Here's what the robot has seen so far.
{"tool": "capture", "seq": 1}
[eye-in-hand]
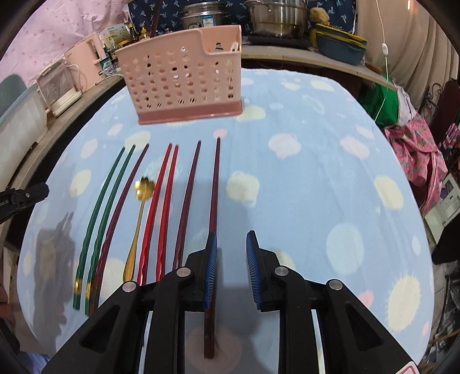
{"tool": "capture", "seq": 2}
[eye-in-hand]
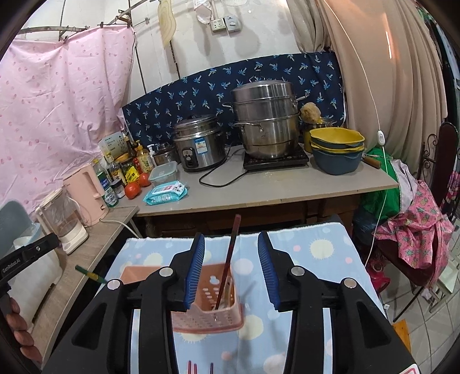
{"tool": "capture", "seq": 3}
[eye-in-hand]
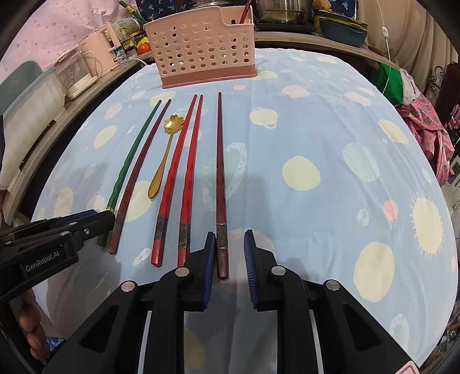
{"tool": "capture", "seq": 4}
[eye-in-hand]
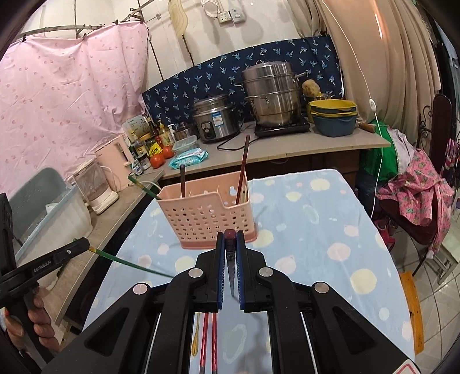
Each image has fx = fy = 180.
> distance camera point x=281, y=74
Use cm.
68.5 cm
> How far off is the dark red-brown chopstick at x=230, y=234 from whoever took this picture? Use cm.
11.4 cm
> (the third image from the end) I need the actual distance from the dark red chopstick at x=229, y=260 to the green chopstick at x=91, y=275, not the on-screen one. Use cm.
20.9 cm
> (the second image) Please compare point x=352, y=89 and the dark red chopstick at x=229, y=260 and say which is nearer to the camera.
the dark red chopstick at x=229, y=260
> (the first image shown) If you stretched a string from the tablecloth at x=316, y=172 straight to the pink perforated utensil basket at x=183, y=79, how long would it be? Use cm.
21.6 cm
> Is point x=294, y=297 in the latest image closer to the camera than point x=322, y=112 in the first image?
yes
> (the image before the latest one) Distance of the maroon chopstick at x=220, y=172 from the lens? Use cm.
15.8 cm
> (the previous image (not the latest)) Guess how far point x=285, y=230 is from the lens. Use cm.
12.1 cm
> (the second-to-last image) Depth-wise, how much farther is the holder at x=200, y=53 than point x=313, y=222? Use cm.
12.1 cm
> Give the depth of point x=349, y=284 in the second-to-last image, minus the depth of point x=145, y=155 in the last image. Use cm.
-91.3 cm
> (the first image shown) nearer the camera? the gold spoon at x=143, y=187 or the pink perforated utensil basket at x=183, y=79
the gold spoon
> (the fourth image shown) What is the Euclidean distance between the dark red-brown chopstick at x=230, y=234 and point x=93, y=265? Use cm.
58.3 cm
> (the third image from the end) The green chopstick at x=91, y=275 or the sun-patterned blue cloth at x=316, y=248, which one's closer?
the green chopstick
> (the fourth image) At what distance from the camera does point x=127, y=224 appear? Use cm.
58.0 cm
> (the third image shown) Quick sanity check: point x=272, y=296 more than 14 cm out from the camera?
no
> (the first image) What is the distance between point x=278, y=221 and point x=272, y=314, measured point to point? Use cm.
8.3 cm
